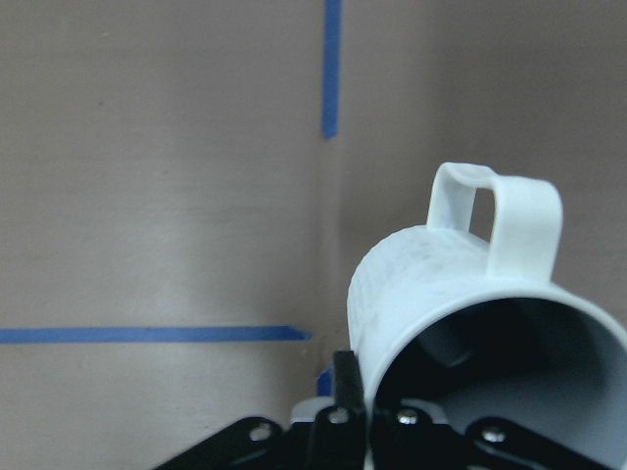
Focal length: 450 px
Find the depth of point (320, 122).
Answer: 265 mm
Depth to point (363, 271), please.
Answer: 210 mm
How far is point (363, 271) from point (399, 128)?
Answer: 100 mm
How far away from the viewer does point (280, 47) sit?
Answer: 259 mm
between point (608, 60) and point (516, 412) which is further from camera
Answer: point (608, 60)
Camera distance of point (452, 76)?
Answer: 261 mm
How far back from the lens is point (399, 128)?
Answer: 265 mm
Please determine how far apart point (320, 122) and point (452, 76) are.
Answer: 80 mm
